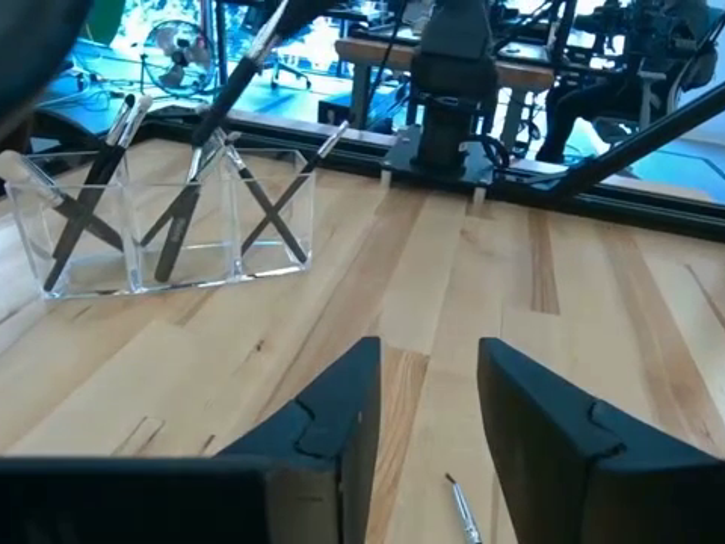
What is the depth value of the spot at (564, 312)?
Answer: 360 mm
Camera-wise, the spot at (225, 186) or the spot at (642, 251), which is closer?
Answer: the spot at (225, 186)
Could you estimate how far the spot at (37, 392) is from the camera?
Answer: 258 mm
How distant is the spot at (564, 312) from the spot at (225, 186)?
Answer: 260 mm
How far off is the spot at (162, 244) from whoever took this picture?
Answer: 342 mm
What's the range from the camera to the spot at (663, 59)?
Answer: 1493 mm
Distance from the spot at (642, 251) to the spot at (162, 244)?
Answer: 430 mm
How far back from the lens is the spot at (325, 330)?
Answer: 321 mm
